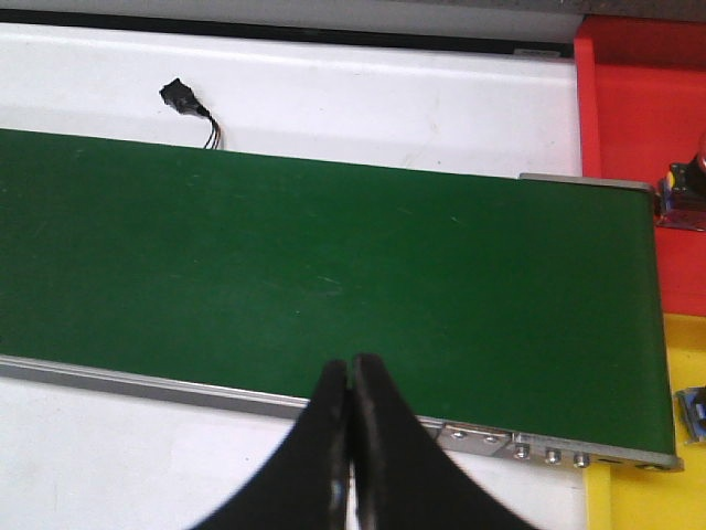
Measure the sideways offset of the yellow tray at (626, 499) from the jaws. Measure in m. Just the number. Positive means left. -0.154
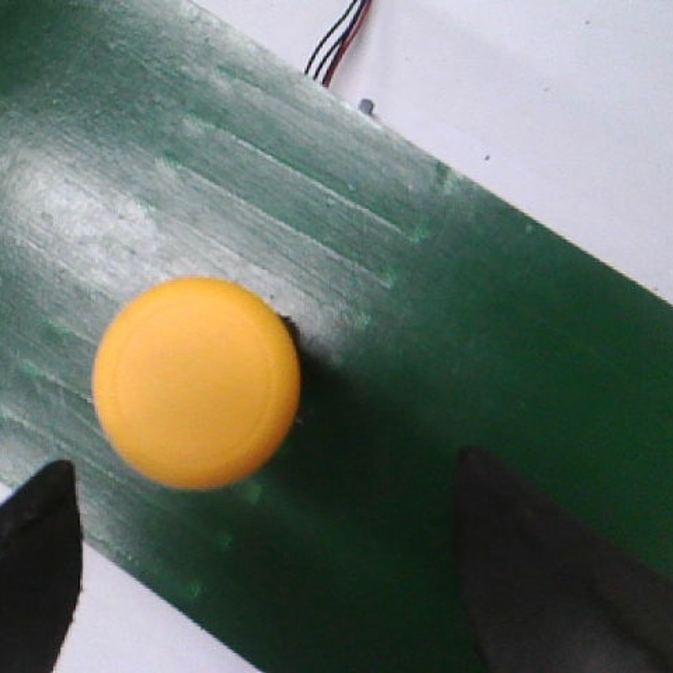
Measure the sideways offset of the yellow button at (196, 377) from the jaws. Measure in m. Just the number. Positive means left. +0.015
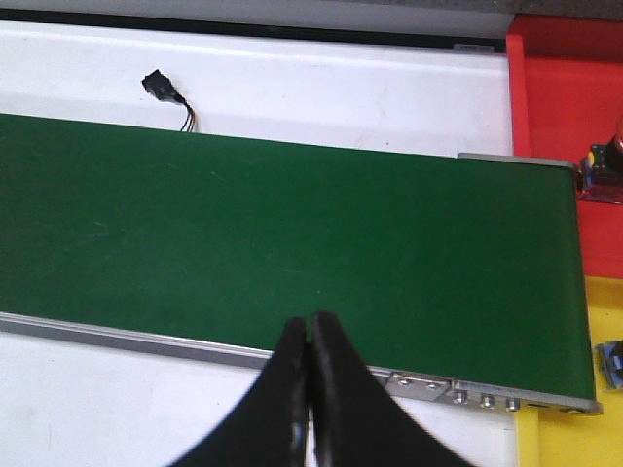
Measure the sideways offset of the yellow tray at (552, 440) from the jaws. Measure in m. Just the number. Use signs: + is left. -0.154
